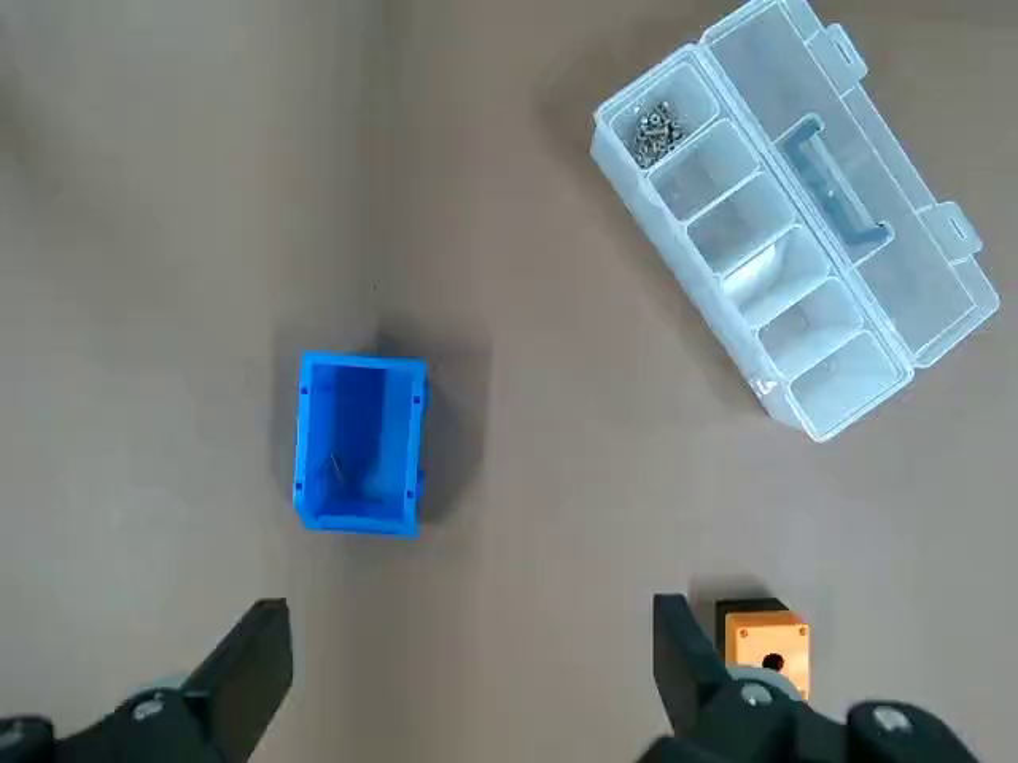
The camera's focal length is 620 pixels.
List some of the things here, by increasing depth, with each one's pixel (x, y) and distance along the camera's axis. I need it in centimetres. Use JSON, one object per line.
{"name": "clear plastic organizer box", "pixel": [756, 161], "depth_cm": 53.2}
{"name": "blue plastic bin", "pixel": [360, 418], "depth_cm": 63.8}

